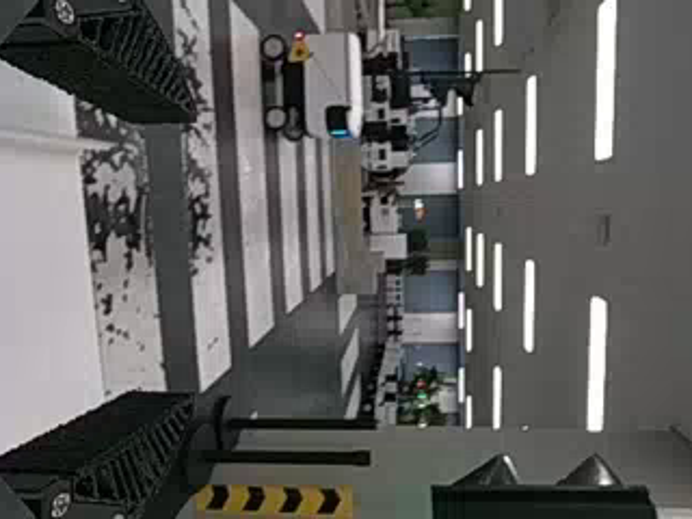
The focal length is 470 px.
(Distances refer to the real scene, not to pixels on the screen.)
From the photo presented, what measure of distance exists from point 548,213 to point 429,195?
7.718 metres

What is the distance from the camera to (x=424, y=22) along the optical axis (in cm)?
1220.9

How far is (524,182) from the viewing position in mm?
6523

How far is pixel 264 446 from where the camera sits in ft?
9.458

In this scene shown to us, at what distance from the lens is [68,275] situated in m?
0.532

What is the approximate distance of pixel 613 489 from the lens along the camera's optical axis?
148.7 cm

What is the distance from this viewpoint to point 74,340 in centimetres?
54.0

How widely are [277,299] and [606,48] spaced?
3334mm

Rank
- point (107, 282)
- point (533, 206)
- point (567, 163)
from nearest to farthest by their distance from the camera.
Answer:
point (107, 282) → point (567, 163) → point (533, 206)

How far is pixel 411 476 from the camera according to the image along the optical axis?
97.12 inches

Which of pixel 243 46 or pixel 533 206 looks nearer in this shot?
pixel 243 46

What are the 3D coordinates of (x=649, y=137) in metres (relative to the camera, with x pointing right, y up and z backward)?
(2.025, 0.816, -2.997)

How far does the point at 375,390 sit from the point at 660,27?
799.9cm

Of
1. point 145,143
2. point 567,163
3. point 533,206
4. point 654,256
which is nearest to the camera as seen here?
point 145,143

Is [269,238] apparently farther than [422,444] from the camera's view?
Yes

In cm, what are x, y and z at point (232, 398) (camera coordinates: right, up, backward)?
(-68.9, -85.3, -290.3)

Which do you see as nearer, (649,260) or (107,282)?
(107,282)

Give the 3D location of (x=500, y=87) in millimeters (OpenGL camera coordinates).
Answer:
(2628, 2924, -7794)

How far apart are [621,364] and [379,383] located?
6665 mm

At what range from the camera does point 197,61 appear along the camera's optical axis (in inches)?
98.08

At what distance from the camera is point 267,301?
358.1 centimetres

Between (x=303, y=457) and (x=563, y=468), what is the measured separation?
54.43 inches

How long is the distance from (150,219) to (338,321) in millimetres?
4801
